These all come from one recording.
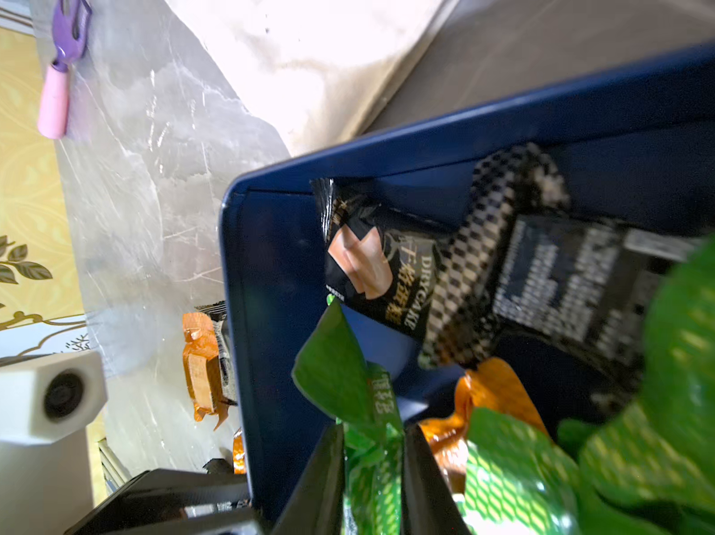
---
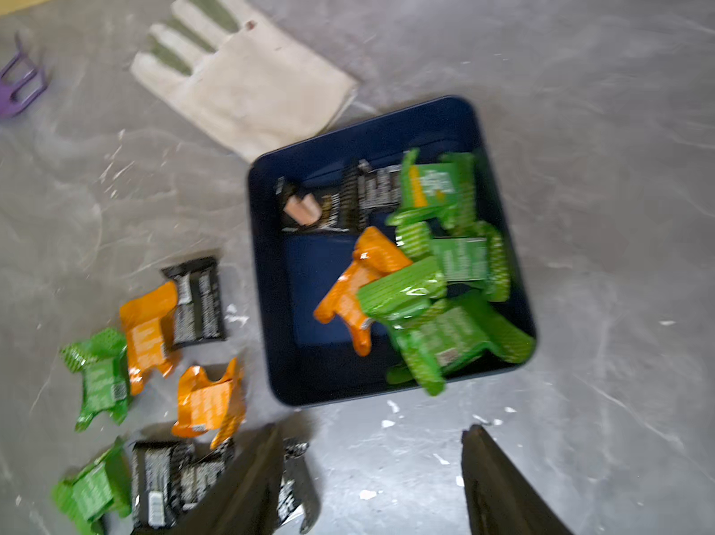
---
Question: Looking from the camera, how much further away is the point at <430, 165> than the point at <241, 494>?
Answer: approximately 6.6 inches

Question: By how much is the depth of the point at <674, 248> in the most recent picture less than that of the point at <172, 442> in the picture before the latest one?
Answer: 5.1 inches

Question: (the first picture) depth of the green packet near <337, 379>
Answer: approximately 3.9 inches

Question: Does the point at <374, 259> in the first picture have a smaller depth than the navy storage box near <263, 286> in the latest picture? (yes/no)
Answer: yes

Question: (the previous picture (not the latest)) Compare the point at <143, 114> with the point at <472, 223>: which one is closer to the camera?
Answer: the point at <472, 223>

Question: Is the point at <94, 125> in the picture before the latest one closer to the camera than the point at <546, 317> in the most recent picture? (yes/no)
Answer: no

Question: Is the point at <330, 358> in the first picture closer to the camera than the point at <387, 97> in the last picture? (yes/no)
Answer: yes

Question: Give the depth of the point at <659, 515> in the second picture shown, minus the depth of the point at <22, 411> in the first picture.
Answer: 3.0 inches

